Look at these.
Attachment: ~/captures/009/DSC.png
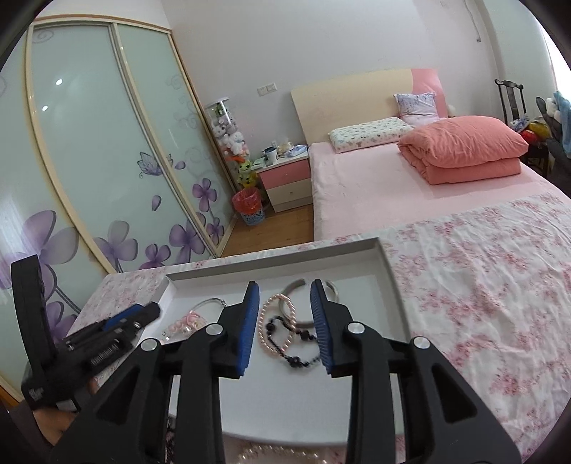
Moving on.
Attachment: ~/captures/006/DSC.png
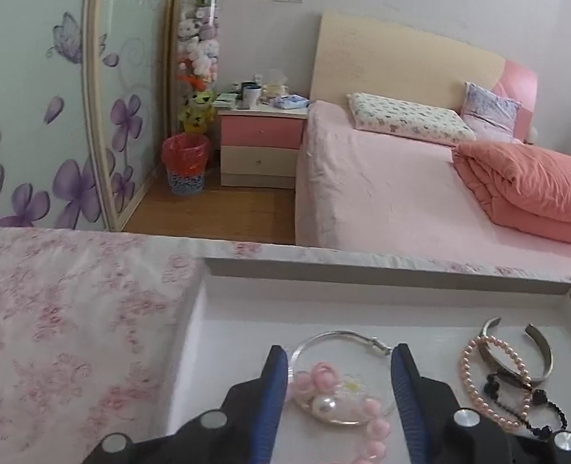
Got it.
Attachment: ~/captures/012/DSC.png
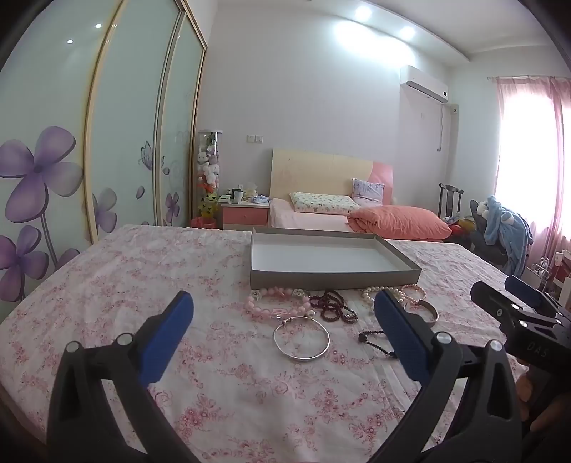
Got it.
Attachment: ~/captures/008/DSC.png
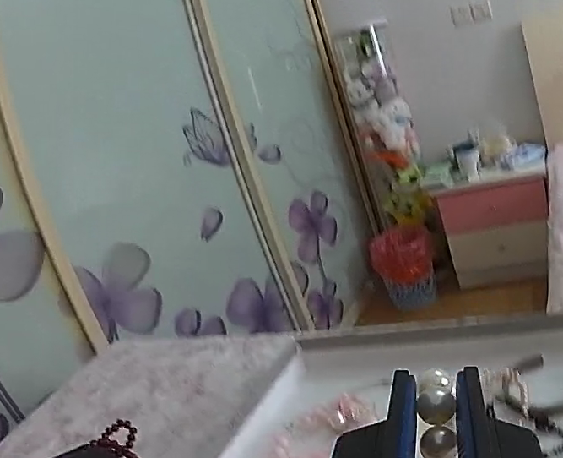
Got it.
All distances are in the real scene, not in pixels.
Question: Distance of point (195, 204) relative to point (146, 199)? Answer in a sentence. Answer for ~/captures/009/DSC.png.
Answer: From point (146, 199) to point (195, 204) it is 49.1 centimeters.

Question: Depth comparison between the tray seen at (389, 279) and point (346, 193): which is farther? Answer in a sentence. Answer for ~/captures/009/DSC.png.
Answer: Checking the tray seen at (389, 279) against point (346, 193), the farther from the camera turns out to be point (346, 193).

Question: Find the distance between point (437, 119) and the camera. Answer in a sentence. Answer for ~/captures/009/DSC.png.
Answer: The depth at point (437, 119) is 141.0 centimeters.

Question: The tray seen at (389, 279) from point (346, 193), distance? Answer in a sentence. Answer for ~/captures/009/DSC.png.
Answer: A string stretched from the tray seen at (389, 279) to point (346, 193) would measure 90.1 centimeters.

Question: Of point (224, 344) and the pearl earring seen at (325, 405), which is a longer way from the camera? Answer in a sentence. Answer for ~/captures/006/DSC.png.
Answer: Between point (224, 344) and the pearl earring seen at (325, 405), the greater distance from the camera belongs to point (224, 344).

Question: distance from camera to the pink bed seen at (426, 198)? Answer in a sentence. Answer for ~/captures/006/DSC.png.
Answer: The distance from the camera to the pink bed seen at (426, 198) is 107.2 centimeters.

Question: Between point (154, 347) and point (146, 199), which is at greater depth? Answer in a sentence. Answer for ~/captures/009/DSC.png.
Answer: Of point (154, 347) and point (146, 199), the one sitting further away is point (146, 199).

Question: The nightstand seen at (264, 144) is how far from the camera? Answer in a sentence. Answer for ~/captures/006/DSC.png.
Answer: From where the picture was taken, the nightstand seen at (264, 144) is about 179.6 centimeters away.

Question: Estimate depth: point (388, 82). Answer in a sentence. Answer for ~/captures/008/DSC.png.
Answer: Point (388, 82) is at a depth of 211.2 centimeters.

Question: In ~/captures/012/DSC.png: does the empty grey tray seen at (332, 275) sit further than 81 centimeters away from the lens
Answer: no

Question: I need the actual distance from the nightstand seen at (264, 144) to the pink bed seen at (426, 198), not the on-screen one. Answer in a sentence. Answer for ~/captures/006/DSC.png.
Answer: The segment joining the nightstand seen at (264, 144) and the pink bed seen at (426, 198) has a length of 99.6 centimeters.

